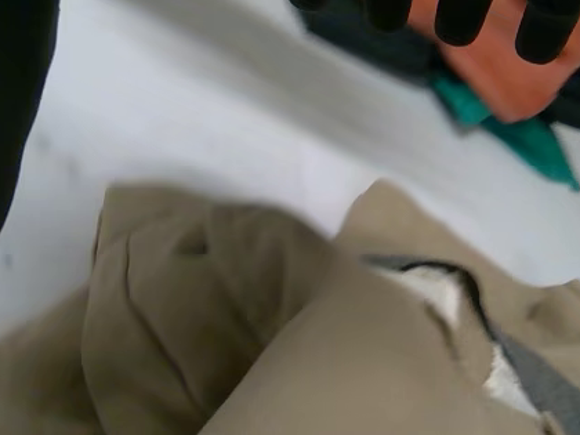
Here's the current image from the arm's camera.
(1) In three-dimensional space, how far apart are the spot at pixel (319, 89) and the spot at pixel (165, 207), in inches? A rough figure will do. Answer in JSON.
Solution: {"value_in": 7}
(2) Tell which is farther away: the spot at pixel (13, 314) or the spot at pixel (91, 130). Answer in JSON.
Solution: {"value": "spot at pixel (91, 130)"}
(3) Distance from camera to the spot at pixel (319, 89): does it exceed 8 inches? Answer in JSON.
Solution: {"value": true}
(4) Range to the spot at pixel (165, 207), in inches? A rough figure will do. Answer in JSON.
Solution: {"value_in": 9}
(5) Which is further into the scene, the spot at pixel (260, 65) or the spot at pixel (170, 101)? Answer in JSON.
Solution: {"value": "spot at pixel (260, 65)"}
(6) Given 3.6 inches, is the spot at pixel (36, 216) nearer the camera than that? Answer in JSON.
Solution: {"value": false}
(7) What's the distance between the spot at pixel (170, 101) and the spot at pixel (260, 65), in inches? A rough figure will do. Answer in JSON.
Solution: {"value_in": 3}
